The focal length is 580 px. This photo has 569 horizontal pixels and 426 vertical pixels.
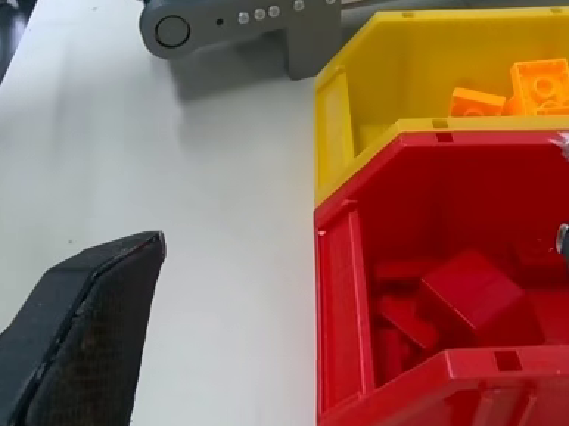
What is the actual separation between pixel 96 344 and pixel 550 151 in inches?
8.23

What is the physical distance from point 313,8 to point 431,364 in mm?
282

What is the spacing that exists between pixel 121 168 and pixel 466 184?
0.695 ft

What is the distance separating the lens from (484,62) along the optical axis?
33.2 centimetres

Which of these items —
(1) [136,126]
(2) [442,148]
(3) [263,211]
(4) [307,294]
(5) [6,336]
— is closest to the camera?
(5) [6,336]

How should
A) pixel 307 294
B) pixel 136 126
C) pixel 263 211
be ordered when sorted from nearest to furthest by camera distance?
pixel 307 294 < pixel 263 211 < pixel 136 126

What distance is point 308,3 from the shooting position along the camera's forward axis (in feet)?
1.247

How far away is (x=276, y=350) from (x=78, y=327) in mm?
191

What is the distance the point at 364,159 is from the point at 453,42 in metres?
0.122

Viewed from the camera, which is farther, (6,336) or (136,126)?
(136,126)

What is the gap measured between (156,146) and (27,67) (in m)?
0.166

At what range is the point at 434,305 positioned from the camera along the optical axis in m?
0.232

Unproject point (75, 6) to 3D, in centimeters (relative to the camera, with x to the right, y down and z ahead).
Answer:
(-19.2, -19.1, 53.6)

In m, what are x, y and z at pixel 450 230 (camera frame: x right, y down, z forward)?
(0.075, 0.008, 0.262)

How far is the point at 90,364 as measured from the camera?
72mm

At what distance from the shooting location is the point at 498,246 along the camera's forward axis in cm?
26.8

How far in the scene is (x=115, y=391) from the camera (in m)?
0.079

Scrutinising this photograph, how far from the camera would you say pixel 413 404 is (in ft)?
0.559

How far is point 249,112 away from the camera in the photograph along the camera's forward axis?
39.0 centimetres

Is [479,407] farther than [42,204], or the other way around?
[42,204]

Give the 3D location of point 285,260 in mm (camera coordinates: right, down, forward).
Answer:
(1, 23, 291)

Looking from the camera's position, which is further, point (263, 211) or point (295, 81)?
point (295, 81)

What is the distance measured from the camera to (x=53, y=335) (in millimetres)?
67
